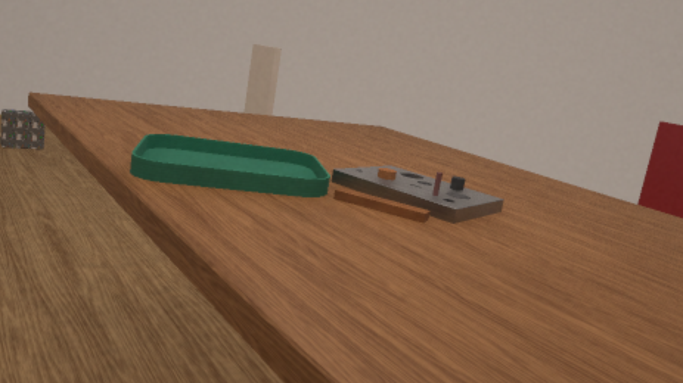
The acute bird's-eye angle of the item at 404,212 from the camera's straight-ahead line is 66°.
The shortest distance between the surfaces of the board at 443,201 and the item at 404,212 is 20 millimeters.
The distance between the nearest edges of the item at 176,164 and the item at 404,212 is 13 millimeters.
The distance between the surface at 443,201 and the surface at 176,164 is 319 millimeters.
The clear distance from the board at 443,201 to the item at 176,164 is 17 millimeters.
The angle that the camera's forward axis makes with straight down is 77°.
